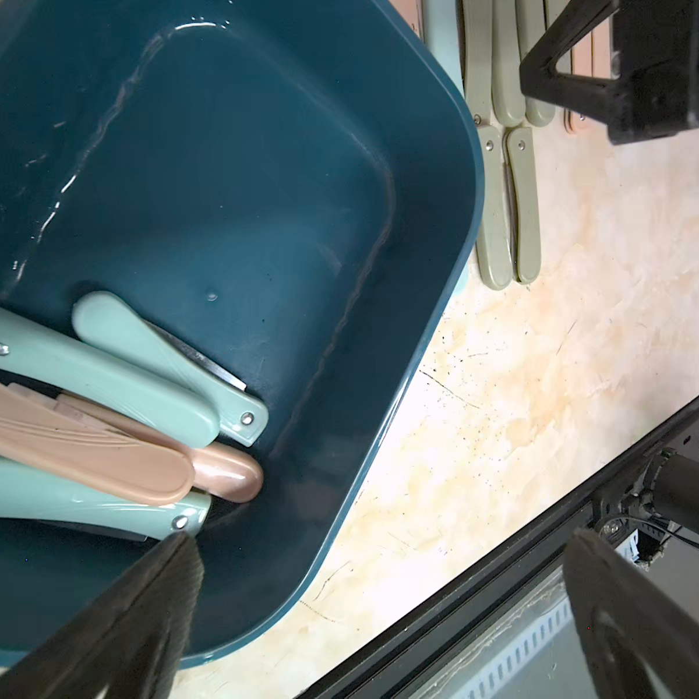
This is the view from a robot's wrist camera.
tool tip to the storage box @ (236,170), distance please
1. 655 millimeters 2. 263 millimeters 3. 415 millimeters 4. 167 millimeters
Answer:
4. 167 millimeters
